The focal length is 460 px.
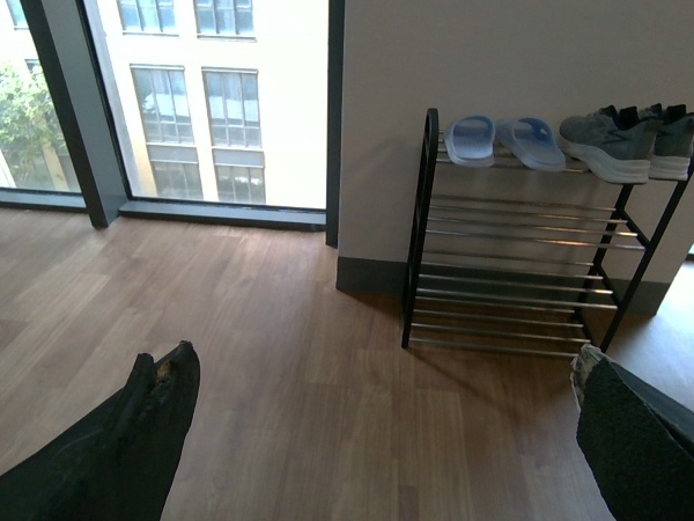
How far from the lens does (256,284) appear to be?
1.195m

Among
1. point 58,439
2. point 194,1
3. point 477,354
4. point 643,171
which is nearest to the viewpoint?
point 58,439

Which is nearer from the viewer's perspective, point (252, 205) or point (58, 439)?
point (58, 439)

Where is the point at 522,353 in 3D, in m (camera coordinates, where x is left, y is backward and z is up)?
(-0.369, -0.975, -0.196)

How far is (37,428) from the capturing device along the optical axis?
81.4 centimetres

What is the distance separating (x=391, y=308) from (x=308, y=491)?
48.2 centimetres

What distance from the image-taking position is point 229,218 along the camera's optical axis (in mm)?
1505

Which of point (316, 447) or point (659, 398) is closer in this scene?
point (659, 398)

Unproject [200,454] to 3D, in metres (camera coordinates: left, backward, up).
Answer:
(0.249, -0.777, -0.330)

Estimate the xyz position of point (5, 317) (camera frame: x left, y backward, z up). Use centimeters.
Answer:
(81.4, -107.7, -13.6)

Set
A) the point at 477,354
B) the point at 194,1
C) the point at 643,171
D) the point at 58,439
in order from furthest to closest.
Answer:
the point at 194,1, the point at 477,354, the point at 643,171, the point at 58,439

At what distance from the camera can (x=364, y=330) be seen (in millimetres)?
1039

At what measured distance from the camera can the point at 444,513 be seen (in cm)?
70.6

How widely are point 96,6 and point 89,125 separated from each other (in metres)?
0.345

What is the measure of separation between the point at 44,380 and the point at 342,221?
0.716 meters

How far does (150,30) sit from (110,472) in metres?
1.576

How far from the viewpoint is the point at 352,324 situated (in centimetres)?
105.5

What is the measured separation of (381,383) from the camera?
908 millimetres

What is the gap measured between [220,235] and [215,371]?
1.884ft

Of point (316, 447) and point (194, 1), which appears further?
point (194, 1)

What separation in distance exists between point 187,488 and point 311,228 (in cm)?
88.8

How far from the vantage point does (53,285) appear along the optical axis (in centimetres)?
119.0

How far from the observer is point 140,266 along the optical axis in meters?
1.265
